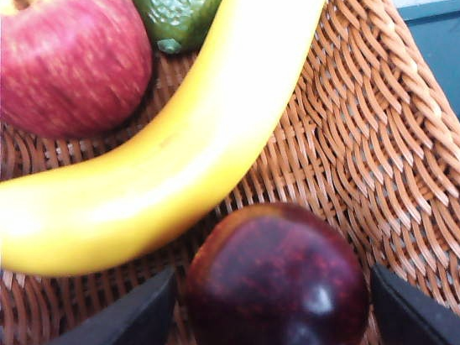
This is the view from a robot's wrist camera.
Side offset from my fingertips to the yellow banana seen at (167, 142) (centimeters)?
Left 3.9 cm.
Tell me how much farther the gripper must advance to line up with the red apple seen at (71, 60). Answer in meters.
About 0.028 m.
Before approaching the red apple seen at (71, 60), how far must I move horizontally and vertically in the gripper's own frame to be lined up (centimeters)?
Left 6.8 cm / up 6.5 cm.
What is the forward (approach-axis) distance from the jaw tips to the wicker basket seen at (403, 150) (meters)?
About 0.043 m.
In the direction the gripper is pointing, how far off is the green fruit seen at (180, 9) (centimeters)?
About 6.9 cm.
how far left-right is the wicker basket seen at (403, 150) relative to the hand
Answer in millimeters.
Right 50 mm.
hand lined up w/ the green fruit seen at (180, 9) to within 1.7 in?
Nope.
